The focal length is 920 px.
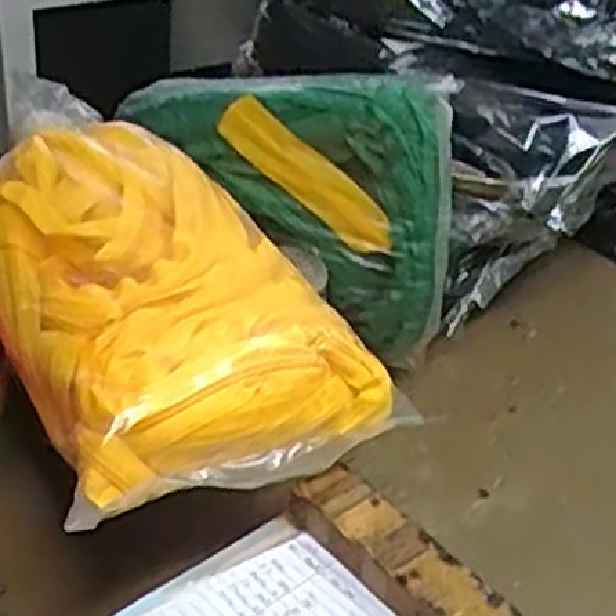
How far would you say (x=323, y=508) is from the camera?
1.622ft

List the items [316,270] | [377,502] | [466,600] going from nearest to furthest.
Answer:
1. [466,600]
2. [377,502]
3. [316,270]

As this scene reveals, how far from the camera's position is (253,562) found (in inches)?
19.11

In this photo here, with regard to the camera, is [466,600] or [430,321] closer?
[466,600]

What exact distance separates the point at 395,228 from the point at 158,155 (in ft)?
0.515

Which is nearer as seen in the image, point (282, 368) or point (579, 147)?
point (282, 368)

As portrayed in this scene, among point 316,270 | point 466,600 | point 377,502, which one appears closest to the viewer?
point 466,600

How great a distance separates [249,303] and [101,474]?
11.8cm

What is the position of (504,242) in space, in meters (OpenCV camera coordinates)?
(0.131, -0.042, 0.652)

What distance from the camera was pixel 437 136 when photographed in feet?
1.845

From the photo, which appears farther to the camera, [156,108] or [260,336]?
[156,108]

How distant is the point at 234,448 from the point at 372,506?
0.104 metres

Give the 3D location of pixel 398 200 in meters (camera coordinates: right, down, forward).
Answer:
(0.054, -0.063, 0.580)

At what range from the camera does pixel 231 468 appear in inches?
17.24

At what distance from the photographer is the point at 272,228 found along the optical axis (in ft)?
2.005

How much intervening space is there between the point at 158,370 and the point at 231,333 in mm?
45

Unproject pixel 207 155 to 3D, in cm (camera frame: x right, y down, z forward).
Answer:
(-6.8, -10.1, 63.3)

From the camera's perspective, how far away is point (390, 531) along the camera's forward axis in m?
0.486

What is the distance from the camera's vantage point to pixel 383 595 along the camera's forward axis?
462 mm

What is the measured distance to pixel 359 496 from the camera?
1.650 feet

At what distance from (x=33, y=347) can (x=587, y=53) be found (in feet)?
1.277

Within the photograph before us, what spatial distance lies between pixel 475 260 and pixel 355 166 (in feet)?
0.437

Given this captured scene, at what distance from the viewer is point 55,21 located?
53.42 inches
